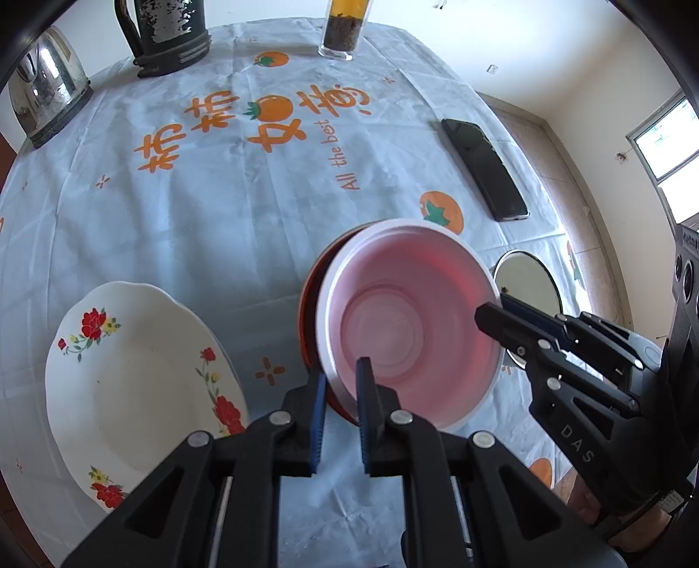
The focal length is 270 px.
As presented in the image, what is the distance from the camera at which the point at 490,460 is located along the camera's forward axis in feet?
0.180

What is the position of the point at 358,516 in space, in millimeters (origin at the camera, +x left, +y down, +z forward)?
(-14, 176, 162)

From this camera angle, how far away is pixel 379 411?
0.267 ft

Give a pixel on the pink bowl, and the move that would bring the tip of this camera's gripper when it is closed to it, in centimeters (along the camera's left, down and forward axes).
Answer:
[411, 332], offset (-4.8, -1.1, 4.8)

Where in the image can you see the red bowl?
(308, 315)

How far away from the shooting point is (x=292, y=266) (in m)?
0.201

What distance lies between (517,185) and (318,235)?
296 millimetres

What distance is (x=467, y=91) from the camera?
0.339 m

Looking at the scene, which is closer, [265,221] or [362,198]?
[265,221]

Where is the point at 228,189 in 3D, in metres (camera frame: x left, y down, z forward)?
(0.100, -0.095, 0.206)

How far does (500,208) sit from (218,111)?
0.345 meters

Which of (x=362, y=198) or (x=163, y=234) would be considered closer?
(x=163, y=234)

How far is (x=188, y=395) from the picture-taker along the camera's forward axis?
0.146 meters

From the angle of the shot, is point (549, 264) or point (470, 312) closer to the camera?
point (470, 312)

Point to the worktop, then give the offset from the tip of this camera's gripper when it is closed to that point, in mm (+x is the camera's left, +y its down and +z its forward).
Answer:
(219, 210), offset (103, -109, 69)

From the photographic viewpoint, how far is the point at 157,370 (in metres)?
0.147

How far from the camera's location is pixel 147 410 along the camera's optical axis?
140 millimetres

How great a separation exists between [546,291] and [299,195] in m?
0.251

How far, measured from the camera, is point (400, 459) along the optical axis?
0.065m

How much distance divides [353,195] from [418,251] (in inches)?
4.09
